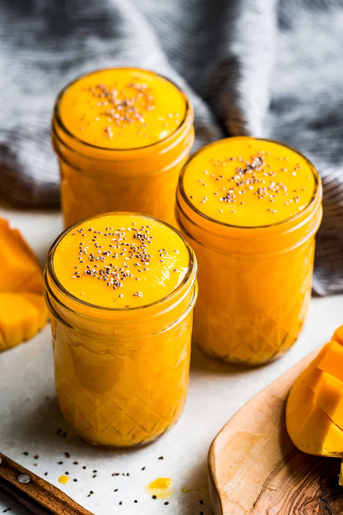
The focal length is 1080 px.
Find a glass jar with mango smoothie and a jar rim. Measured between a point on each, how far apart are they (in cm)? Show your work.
Glass jar with mango smoothie: at (120, 326), depth ≈ 48.6 cm
Jar rim: at (118, 310), depth ≈ 48.2 cm
Difference in the image plane ≈ 0.7 cm
Depth difference = 48.6 - 48.2 = 0.4 cm
Distance = √(difference in the image plane² + depth difference²) = √(0.7² + 0.4²) = 0.8 cm
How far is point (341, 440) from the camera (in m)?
0.50
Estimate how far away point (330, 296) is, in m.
0.63
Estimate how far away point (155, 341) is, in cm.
50.2
